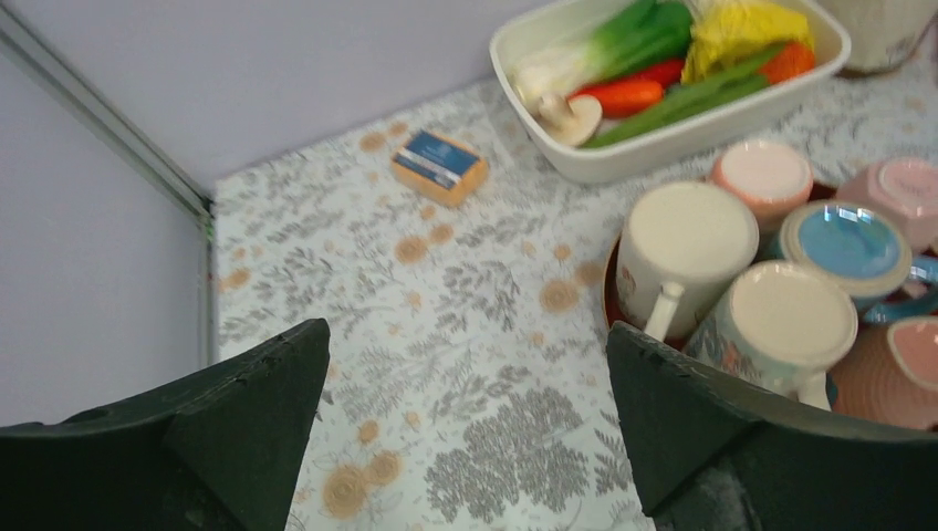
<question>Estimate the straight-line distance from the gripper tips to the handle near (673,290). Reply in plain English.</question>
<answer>Straight-line range from the fingertips to the handle near (673,290): 26.8 cm.</answer>
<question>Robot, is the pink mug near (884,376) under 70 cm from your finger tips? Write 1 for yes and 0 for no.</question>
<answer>1</answer>
